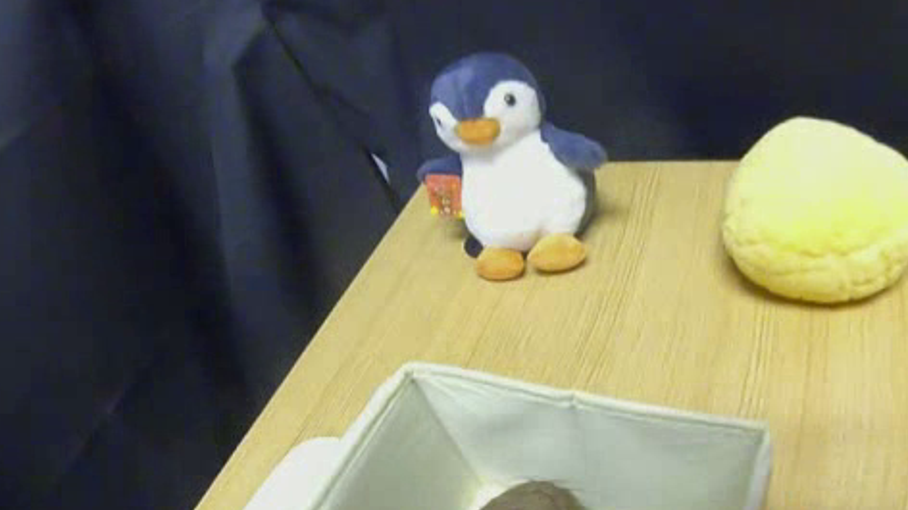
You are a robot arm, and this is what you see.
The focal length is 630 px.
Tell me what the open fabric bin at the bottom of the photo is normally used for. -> Storing things
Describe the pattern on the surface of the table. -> The table has a light brown wood grain pattern with fine streaks.
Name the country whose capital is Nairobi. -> Kenya
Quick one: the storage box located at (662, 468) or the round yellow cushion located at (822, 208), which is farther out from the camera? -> The round yellow cushion, by depth.
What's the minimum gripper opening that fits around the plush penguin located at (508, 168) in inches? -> That'd be about 6.1 inches.
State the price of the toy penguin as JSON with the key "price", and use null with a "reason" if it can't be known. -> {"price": null, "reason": "The photo doesn't show what the toy penguin cost."}
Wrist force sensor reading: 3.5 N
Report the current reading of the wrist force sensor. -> The wrist force sensor reads 3.5 N.
